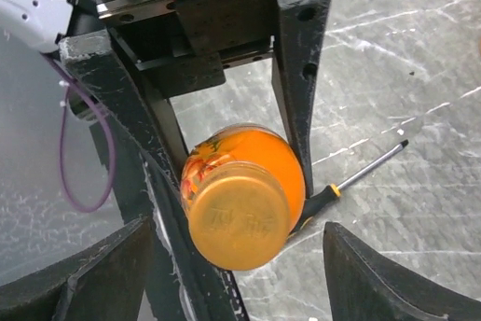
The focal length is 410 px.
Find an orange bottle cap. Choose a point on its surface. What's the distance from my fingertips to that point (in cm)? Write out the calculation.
Where the fingertips would meet: at (234, 230), depth ≈ 14.9 cm
Orange bottle cap: at (239, 213), depth ≈ 15.6 cm
Forward = object depth − fingertip depth = 15.6 − 14.9 = 0.7 cm
Right of the fingertips ≈ 0.1 cm
Down from the fingertips ≈ -0.6 cm
Total distance = √(forward² + right² + down²) = √(0.7² + 0.1² + (-0.6)²) = 0.9 cm
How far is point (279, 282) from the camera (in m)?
0.491
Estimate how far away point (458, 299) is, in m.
0.081
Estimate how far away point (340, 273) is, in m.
0.118
